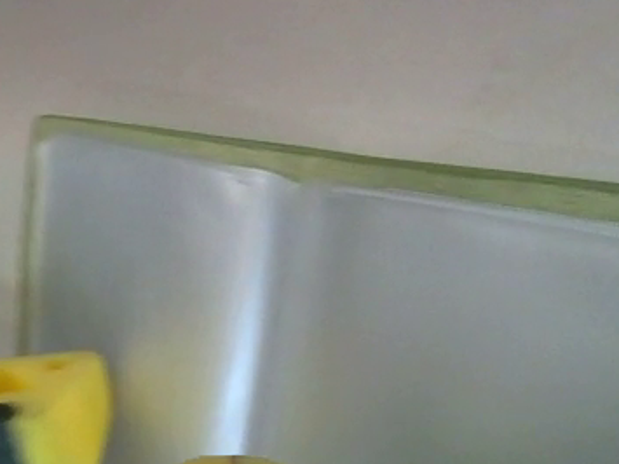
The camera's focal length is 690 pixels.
1. Report the depth value at the surface at [428, 163]. Roughly is fine.
0.12 m
2. Depth to the surface at [182, 175], please. Roughly is fine.
0.16 m
3. Judging by depth only, is the surface at [37, 292] nearer to the viewer than the surface at [166, 367]? (Y/N)
N
4. Give the depth of the surface at [426, 403] relative to the camera. Roughly is fine.
0.12 m
